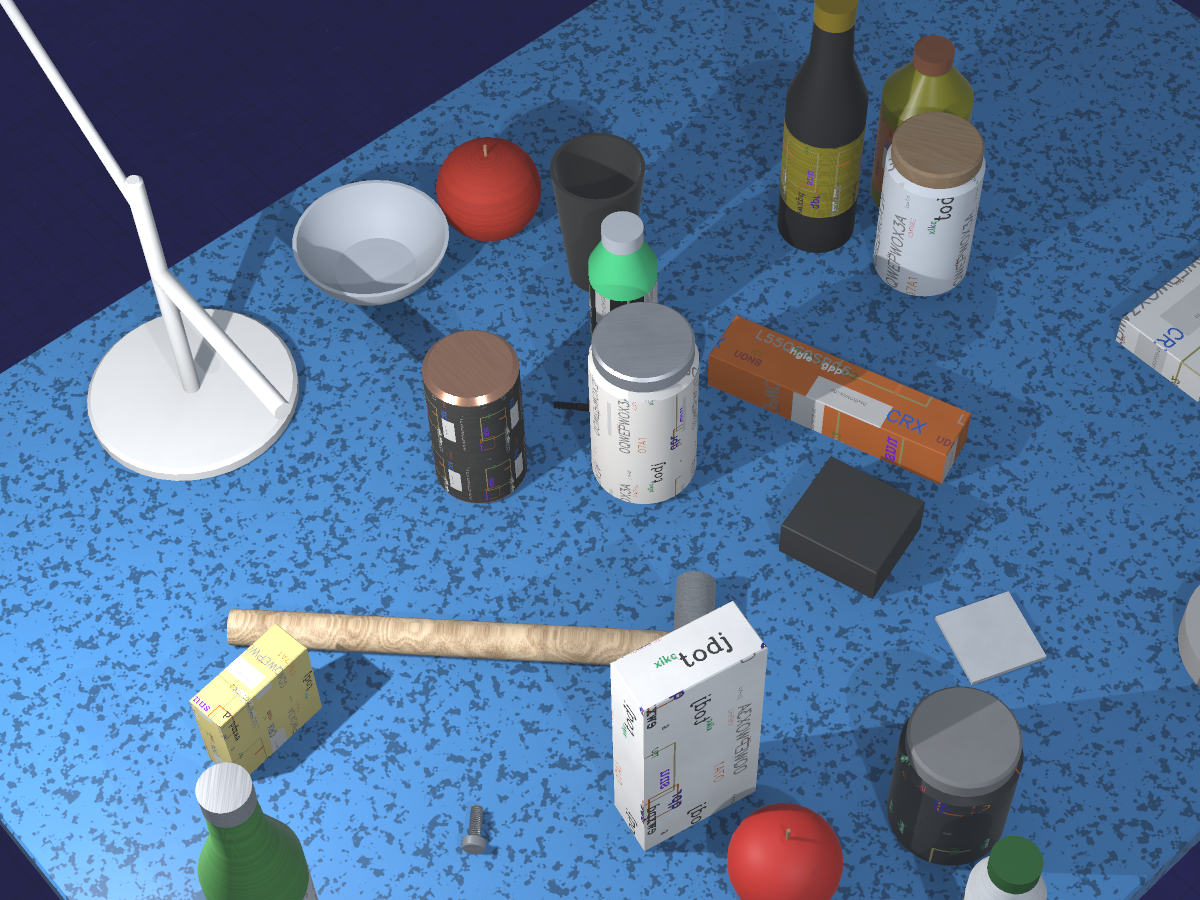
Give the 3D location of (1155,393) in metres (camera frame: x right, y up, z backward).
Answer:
(0.408, 0.042, -1.552)

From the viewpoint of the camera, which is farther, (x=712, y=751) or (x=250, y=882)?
(x=712, y=751)

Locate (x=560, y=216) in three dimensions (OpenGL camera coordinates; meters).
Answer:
(-0.029, 0.173, -1.565)

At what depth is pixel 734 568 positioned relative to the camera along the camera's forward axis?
4.822ft

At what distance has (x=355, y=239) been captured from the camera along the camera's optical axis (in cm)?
164.9

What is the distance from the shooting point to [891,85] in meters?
1.586

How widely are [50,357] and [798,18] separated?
68.5 cm

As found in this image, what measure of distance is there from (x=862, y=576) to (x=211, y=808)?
513mm

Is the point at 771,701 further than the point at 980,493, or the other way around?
the point at 980,493

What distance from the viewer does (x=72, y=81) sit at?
2950mm

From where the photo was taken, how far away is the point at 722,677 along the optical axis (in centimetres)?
121.9

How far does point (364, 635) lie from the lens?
141.6 cm

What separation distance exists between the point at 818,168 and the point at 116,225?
1.464m

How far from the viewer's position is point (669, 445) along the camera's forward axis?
144.7 centimetres

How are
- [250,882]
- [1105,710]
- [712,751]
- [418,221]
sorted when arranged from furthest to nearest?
[418,221] > [1105,710] > [712,751] > [250,882]

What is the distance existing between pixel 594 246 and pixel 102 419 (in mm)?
382

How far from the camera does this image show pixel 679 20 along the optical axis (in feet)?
5.898
